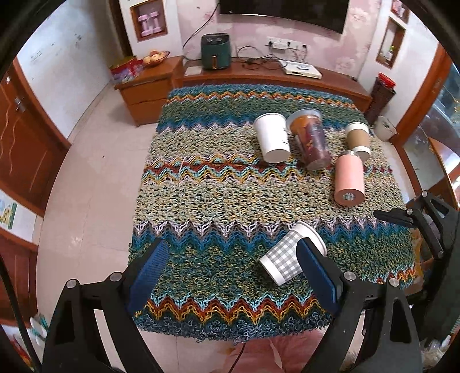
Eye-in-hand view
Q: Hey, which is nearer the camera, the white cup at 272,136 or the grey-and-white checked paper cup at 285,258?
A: The grey-and-white checked paper cup.
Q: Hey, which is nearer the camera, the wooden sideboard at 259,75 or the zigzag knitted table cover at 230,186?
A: The zigzag knitted table cover.
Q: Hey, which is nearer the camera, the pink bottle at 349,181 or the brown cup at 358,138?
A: The pink bottle.
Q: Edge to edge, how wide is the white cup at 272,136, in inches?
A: Around 2.4 in.
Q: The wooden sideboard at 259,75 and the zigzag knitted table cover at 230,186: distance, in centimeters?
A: Around 116.1 cm.
